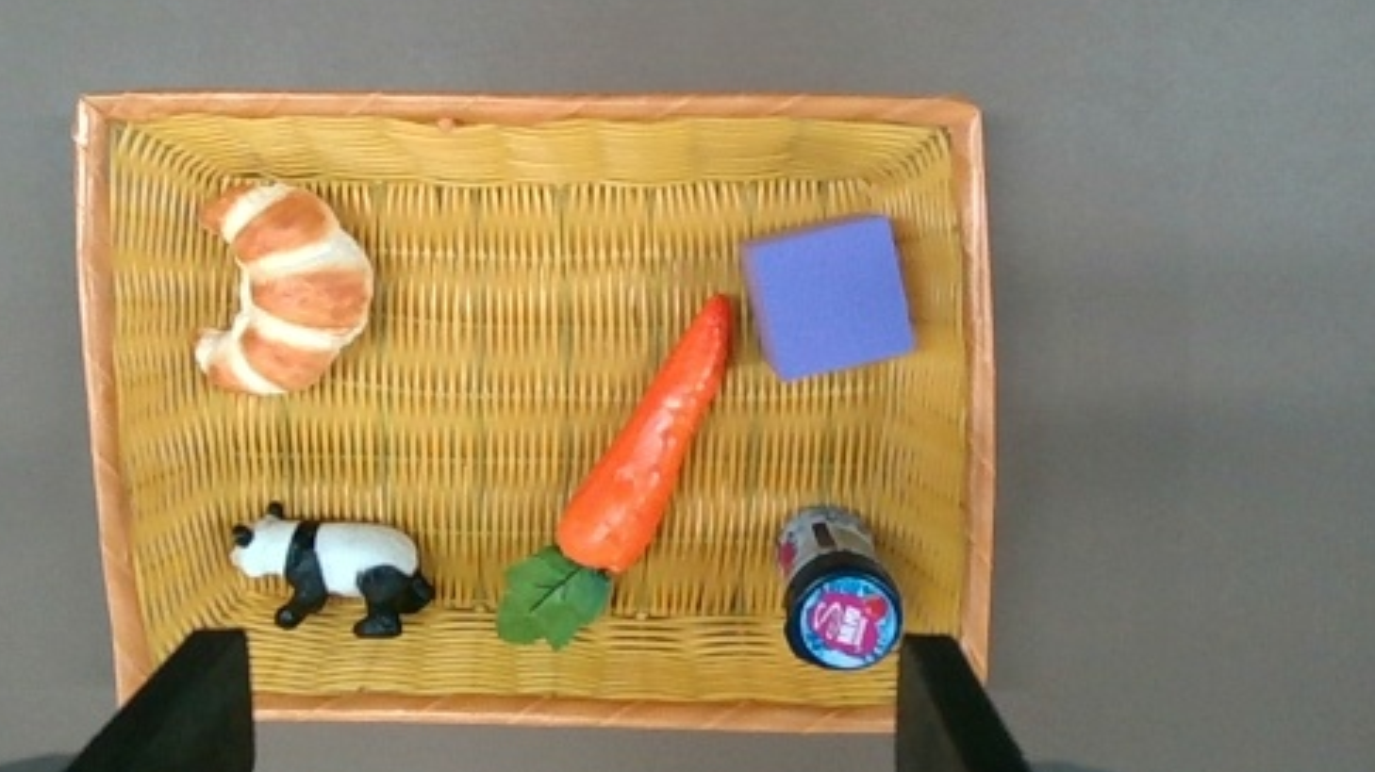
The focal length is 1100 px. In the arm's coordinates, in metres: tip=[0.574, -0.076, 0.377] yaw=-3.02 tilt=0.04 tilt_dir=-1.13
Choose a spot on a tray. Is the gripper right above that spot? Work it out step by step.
Tray: at (103, 386)
Where the gripper would land: (633, 372)
Error right in the image ≈ -0.233 m
Error up in the image ≈ 0.004 m
Image right, in the arm's axes = (cos(yaw), sin(yaw)) = (cos(-3.02), sin(-3.02)) = (-0.993, -0.121)
Image up, in the arm's axes = (-sin(yaw), cos(yaw)) = (0.121, -0.993)
Move = error right · image right + error up · image up = -0.233 · (-0.993, -0.121) + 0.004 · (0.121, -0.993) = (0.232, 0.024) m
Goal = tip + move = (0.574, -0.076) + (0.232, 0.024) = (0.806, -0.052) m
Length of the move = √(0.232² + 0.024²) = 0.233 m
Lined up (within 0.02 m)? 0.233 ≥ 0.02, so no
